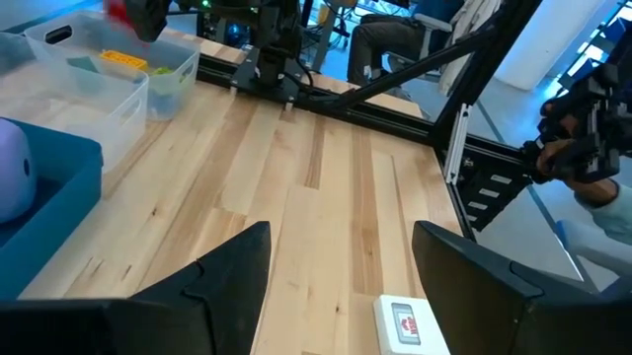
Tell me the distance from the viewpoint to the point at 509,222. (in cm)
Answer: 191.5 centimeters
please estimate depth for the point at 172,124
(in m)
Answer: 0.486 meters
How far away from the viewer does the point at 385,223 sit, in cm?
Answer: 45.7 centimeters
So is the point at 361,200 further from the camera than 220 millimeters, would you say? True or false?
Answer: true
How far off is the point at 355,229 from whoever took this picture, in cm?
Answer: 43.3 centimeters
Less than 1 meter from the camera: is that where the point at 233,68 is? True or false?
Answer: true
